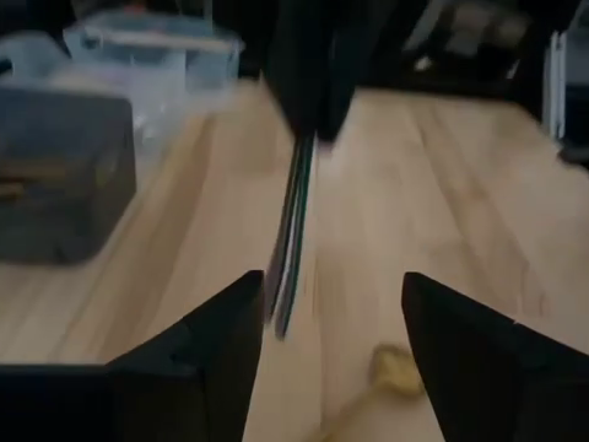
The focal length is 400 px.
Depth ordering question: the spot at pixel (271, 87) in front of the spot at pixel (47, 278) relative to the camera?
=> Yes
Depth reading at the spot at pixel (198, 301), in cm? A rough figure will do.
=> I'd estimate 29 cm.
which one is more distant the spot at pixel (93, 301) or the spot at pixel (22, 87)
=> Looks like the spot at pixel (22, 87).
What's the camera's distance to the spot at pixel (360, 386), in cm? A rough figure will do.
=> Close to 24 cm.
